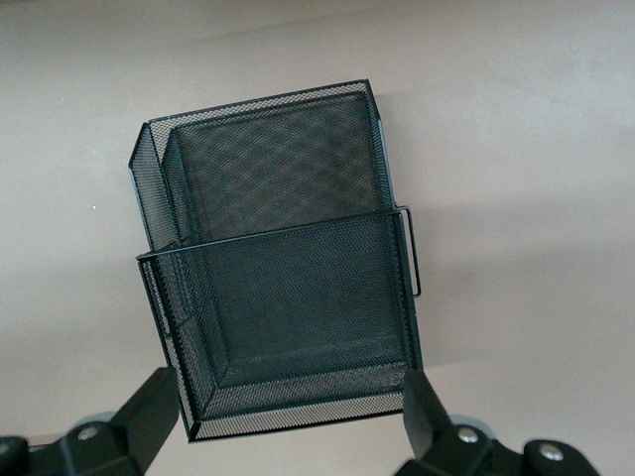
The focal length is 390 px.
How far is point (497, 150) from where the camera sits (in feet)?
1.558

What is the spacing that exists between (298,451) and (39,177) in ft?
1.698

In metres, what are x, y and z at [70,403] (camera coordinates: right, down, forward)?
(-0.362, 0.238, 0.553)

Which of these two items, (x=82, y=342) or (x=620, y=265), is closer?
(x=620, y=265)

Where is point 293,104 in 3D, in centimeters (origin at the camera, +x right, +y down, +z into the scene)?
(-3.2, -16.1, 45.7)

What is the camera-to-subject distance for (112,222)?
1.650ft

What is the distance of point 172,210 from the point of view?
435 mm

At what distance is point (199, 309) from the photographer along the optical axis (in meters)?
0.471

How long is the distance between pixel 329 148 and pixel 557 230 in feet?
1.019

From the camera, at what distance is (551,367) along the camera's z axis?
0.524 m

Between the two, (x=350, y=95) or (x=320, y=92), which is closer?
(x=320, y=92)

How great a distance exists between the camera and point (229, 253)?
1.647ft

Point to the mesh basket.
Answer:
(283, 268)

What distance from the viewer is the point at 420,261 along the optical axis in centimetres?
50.2

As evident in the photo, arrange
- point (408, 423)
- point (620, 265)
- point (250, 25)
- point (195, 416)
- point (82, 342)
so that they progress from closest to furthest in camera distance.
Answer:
point (408, 423), point (195, 416), point (250, 25), point (620, 265), point (82, 342)

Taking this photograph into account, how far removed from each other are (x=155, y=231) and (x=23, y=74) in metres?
0.295

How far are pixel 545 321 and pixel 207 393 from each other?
444mm

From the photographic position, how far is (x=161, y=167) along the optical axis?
0.426 m
